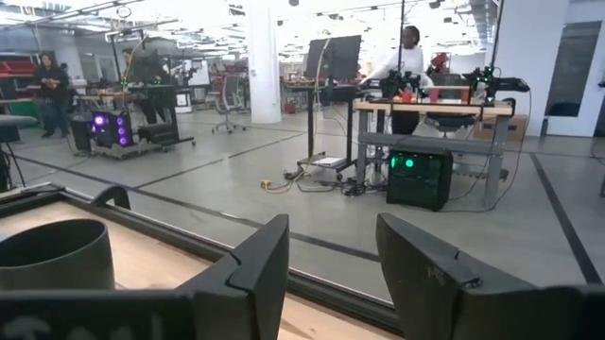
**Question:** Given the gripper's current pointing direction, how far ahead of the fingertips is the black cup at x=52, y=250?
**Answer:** 5.2 in

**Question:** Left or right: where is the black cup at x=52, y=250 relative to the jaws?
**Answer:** left

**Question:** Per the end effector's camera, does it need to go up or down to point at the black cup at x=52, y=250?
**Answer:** down

